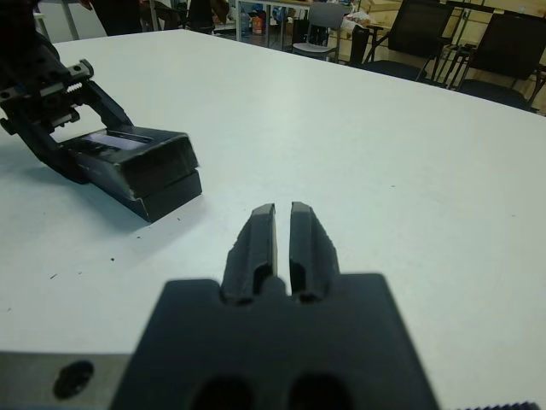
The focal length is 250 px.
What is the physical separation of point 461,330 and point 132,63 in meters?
0.69

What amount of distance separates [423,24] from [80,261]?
111.53 inches

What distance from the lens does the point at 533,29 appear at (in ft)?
5.63

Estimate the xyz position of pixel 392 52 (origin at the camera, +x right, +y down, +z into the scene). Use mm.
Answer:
(1023, -1533, 2315)

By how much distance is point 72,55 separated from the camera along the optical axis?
1.869 feet

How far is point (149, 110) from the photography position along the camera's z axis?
1.147 ft

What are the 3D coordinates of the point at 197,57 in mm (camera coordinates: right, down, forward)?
(-195, -374, 585)

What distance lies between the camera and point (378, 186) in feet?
0.79

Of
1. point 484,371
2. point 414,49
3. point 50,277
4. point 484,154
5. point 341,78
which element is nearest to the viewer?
point 484,371

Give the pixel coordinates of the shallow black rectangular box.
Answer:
(166,194)

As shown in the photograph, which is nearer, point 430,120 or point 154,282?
point 154,282

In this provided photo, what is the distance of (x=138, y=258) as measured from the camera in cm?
16.9

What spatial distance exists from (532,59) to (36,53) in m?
2.81

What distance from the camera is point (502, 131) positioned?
1.154ft

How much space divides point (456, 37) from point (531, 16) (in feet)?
1.73

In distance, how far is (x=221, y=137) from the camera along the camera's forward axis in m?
0.30

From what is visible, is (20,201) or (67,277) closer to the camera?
(67,277)

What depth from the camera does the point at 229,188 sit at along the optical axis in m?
0.23
